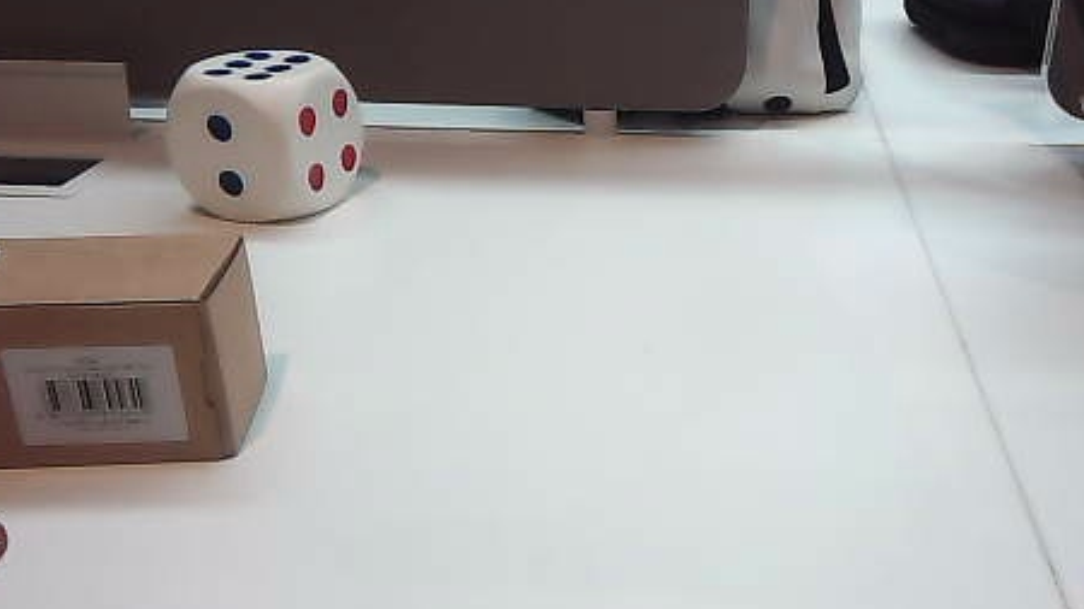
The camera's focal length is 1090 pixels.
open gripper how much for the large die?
109 millimeters
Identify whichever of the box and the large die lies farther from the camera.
The large die
